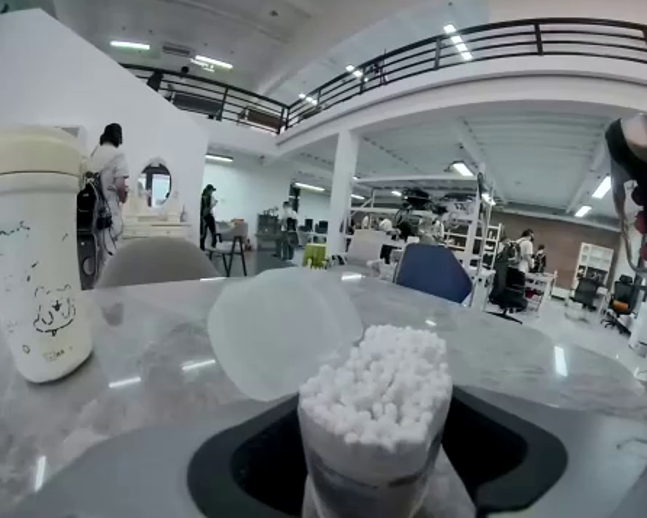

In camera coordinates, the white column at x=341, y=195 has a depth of 10.8 ft.
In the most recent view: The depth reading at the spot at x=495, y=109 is 5.3 ft.
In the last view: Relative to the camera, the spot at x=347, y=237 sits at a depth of 10.8 ft.
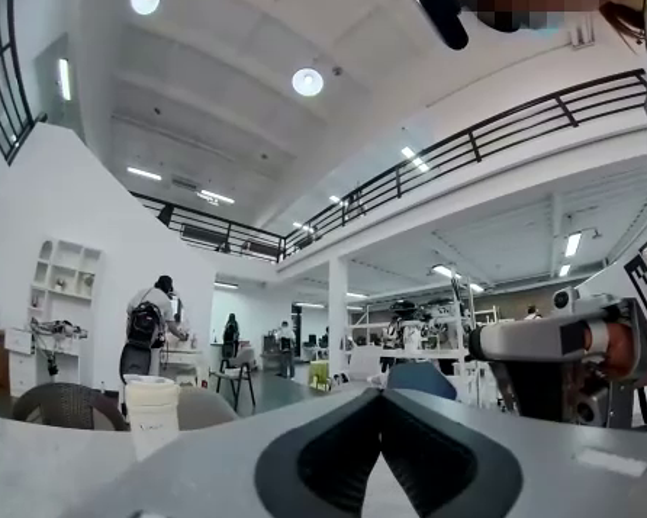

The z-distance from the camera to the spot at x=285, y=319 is 20.2 ft.
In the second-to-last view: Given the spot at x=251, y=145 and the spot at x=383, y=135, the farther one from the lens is the spot at x=251, y=145.
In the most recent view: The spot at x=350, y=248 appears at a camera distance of 11.6 ft.
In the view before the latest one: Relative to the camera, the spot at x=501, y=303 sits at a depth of 8.6 ft.
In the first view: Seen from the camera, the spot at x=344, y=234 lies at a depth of 10.9 ft.
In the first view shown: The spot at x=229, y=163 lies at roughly 16.7 ft from the camera.
